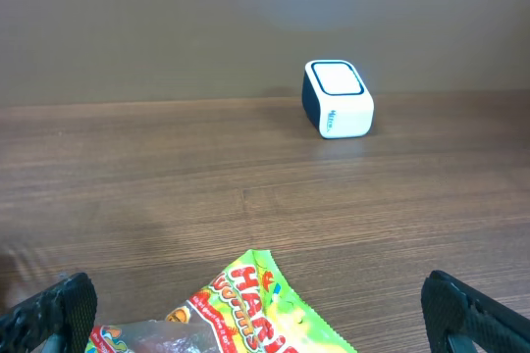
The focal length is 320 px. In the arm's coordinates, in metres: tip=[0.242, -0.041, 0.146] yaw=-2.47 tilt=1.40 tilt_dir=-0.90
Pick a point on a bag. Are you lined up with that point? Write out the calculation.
Bag: at (270, 295)
Where the gripper would land if lowered vertically: below the image
Gap right in the image ≈ 0.014 m
Gap up in the image ≈ 0.088 m
Image right, in the arm's axes = (cos(yaw), sin(yaw)) = (cos(-2.47), sin(-2.47)) = (-0.783, -0.622)
Image up, in the arm's axes = (-sin(yaw), cos(yaw)) = (0.622, -0.783)
Move = gap right × image right + gap up × image up = 0.014 × (-0.783, -0.622) + 0.088 × (0.622, -0.783) = (0.044, -0.078) m
Goal = tip + move = (0.242, -0.041) + (0.044, -0.078) = (0.286, -0.119) m
Distance to move = √(0.044² + (-0.078)²) = 0.090 m
Lined up (within 0.02 m)? 0.090 ≥ 0.02, so no
